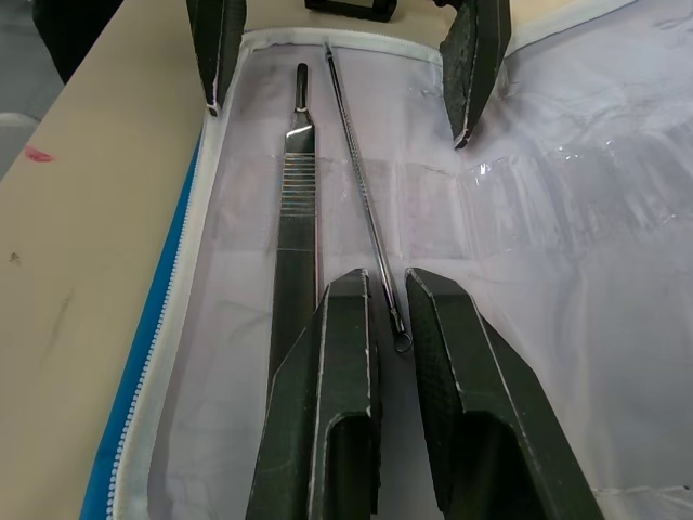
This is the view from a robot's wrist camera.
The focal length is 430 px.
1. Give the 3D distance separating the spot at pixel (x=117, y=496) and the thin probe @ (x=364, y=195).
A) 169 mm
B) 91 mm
B
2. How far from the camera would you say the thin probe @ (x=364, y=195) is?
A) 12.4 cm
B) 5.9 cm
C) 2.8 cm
A
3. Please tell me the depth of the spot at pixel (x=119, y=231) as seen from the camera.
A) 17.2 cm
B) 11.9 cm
B
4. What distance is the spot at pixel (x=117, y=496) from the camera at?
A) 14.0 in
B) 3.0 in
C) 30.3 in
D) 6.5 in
B
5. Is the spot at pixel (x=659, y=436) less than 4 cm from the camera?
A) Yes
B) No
B
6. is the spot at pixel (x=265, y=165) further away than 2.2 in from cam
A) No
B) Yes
B
